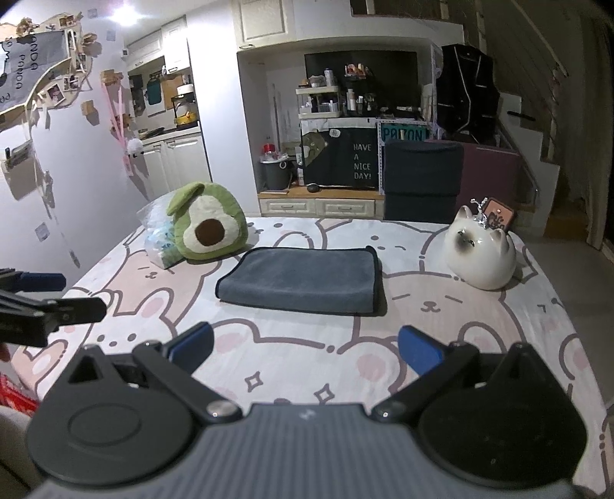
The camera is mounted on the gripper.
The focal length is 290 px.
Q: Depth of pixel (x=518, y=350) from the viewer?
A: around 0.073 m
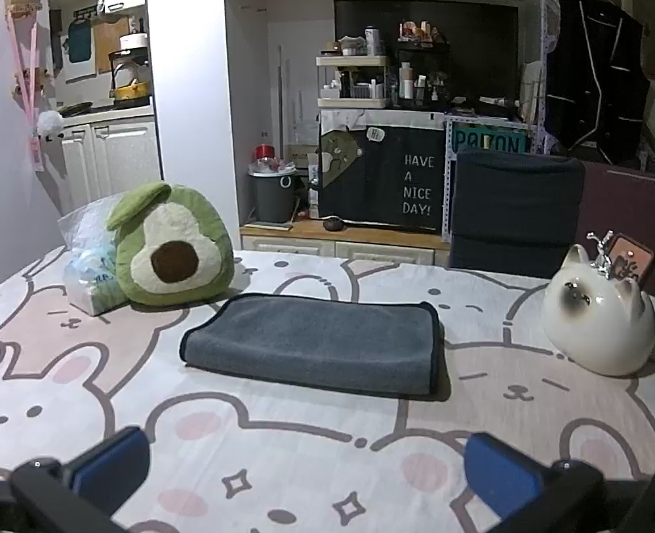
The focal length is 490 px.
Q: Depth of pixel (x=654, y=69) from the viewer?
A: around 1.708 m
